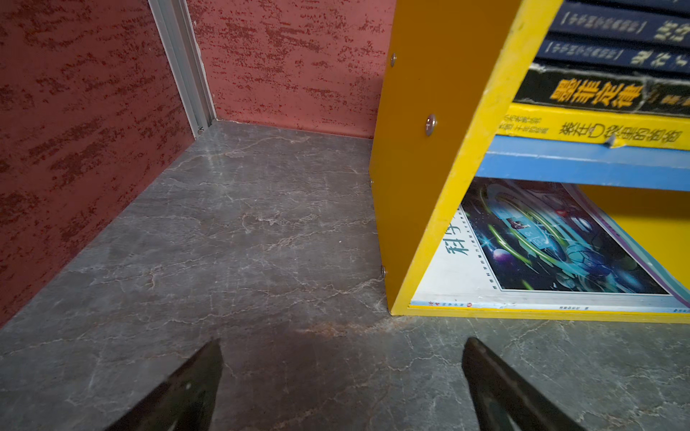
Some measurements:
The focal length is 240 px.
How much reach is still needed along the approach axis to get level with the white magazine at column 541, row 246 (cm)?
About 14.1 cm along the axis.

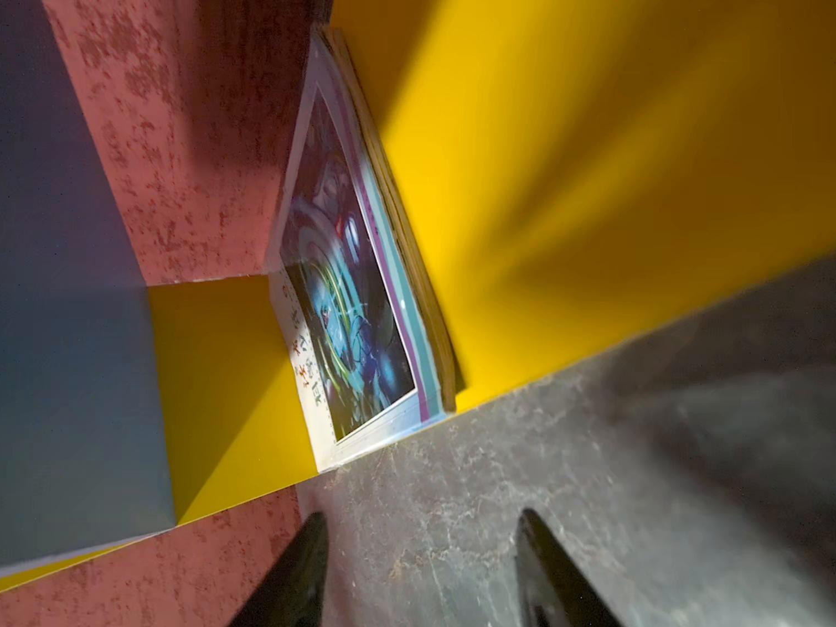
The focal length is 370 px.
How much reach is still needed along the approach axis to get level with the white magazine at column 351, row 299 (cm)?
About 12.7 cm along the axis.

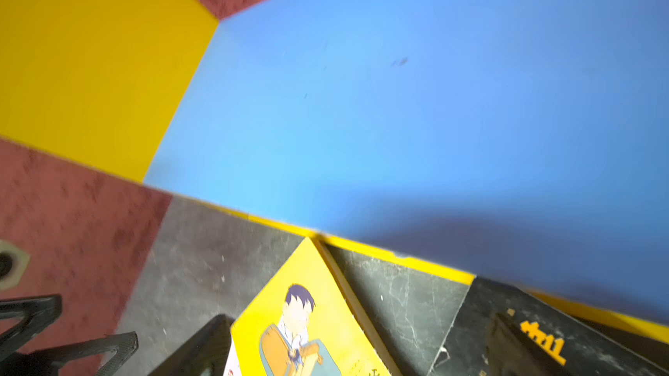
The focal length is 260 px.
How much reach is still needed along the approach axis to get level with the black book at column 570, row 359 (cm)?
About 3.0 cm along the axis.

